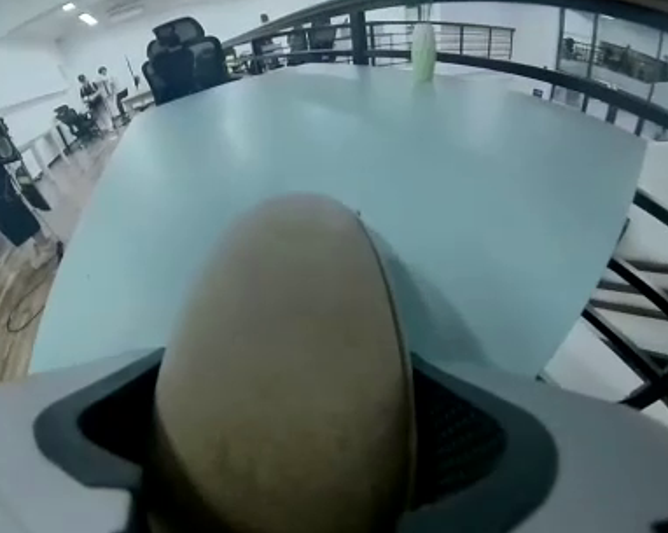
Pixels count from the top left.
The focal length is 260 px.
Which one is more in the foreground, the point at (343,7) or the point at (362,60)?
The nearer one is the point at (343,7).

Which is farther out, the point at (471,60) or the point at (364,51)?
The point at (364,51) sits farther back.

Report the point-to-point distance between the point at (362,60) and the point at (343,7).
That's roughly 23.5 centimetres.

